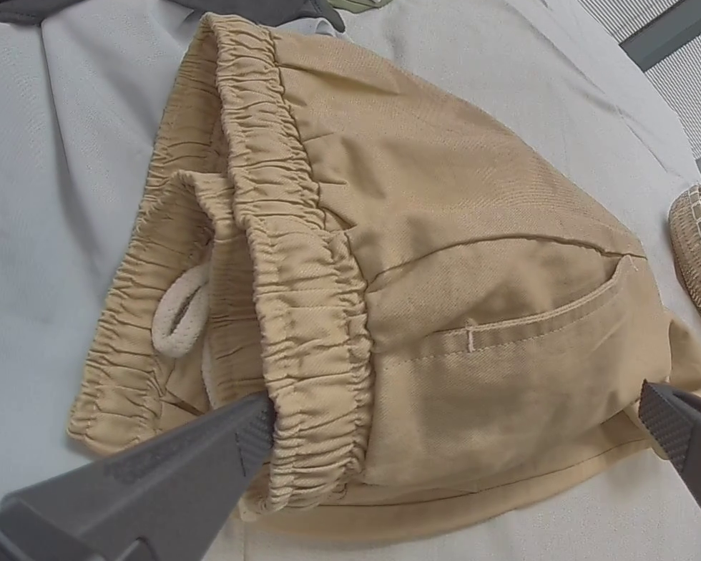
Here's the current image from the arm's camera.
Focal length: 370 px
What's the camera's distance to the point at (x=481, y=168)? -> Approximately 17.9 cm.
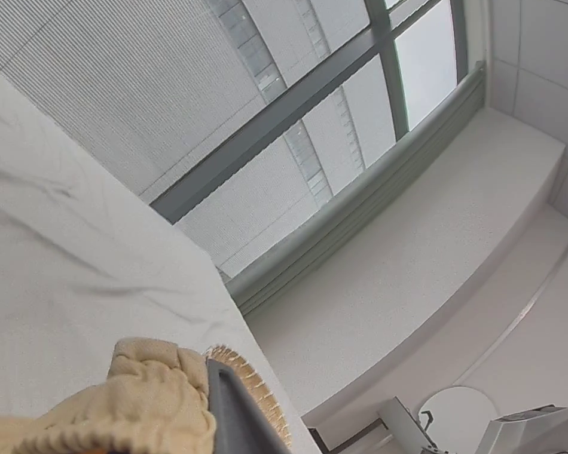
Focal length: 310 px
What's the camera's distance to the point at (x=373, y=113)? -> Approximately 191.3 cm.
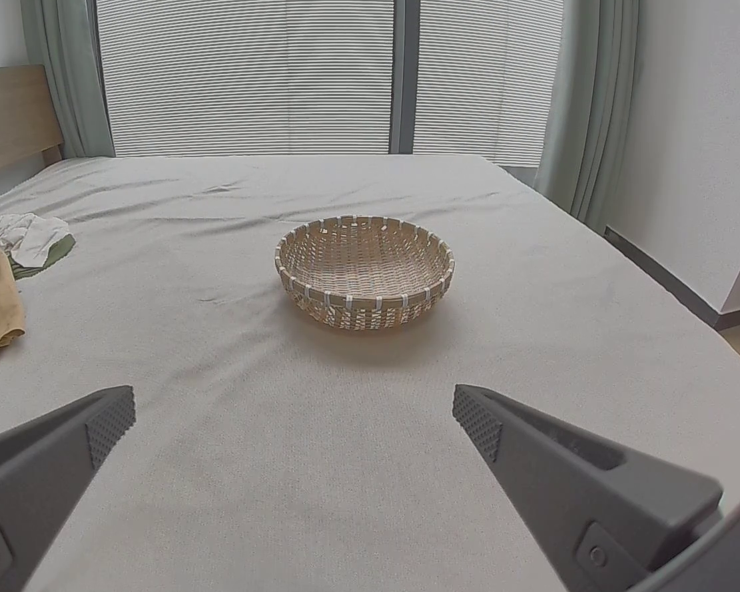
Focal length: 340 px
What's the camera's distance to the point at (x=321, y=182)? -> Approximately 103.2 cm.
